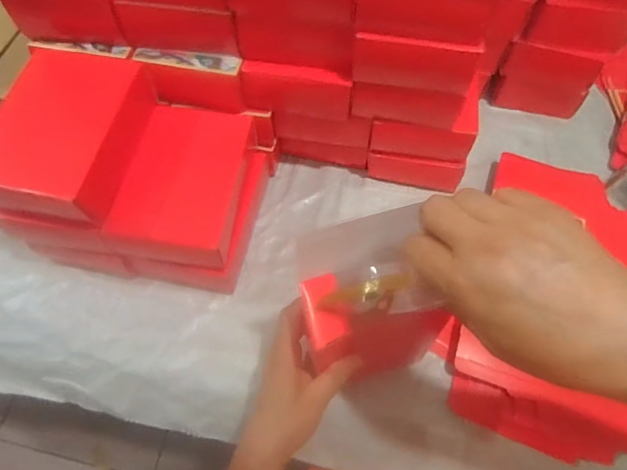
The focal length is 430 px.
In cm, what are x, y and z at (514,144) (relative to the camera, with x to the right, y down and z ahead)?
(28.8, -13.0, 61.8)

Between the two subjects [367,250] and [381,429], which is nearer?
[367,250]

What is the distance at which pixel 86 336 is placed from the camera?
1.627 feet

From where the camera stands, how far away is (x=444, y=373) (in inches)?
18.42

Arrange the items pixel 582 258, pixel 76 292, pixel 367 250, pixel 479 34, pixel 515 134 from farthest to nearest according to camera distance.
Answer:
pixel 515 134
pixel 76 292
pixel 479 34
pixel 367 250
pixel 582 258

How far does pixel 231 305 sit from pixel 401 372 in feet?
0.683

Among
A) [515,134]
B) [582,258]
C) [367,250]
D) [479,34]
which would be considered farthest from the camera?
[515,134]

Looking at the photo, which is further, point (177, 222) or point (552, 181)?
point (552, 181)

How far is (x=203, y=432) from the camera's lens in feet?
1.590

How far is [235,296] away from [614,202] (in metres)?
0.509

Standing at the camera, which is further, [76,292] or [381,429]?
[76,292]

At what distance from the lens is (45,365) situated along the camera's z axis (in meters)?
0.491

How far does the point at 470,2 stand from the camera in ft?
1.224

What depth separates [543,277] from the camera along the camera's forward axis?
216 mm

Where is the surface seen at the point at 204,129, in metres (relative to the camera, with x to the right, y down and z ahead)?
(-0.121, -0.117, 0.478)

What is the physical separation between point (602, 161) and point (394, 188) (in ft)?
0.978

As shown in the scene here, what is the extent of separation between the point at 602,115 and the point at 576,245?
561mm

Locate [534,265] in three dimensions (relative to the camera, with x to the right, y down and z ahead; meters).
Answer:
(0.112, 0.016, 0.218)

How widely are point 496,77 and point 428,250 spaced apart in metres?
0.491

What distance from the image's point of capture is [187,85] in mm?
475

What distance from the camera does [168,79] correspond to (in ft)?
1.550

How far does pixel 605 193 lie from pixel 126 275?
0.621 meters

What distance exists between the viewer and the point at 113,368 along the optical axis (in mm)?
492
